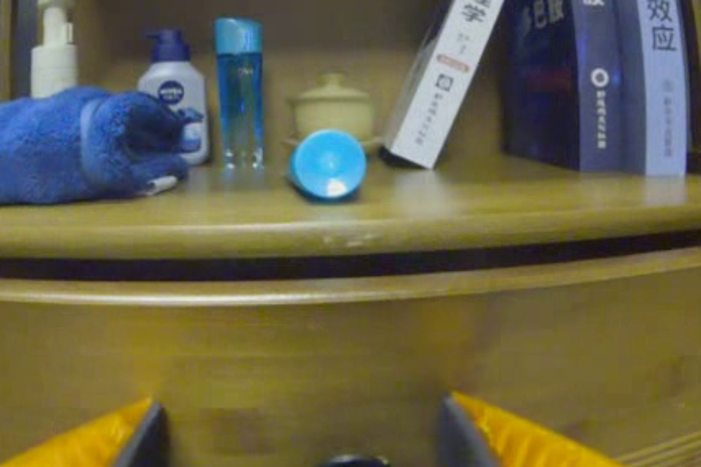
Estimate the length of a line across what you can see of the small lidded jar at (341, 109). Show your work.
Real span: about 7.4 cm
Endpoints: (287, 100), (376, 115)
Span in pixels = sqrt((376 - 287)^2 + (115 - 100)^2) = 90 px
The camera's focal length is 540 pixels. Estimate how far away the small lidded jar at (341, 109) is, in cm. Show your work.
Depth = focal length * real span / span in pixels = 540 * 7.4 / 90 = 44.4 cm
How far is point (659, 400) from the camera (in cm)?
15.5
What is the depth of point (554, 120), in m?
0.373
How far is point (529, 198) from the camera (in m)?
0.230
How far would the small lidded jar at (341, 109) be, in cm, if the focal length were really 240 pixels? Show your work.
Depth = focal length * real span / span in pixels = 240 * 7.4 / 90 = 19.7 cm
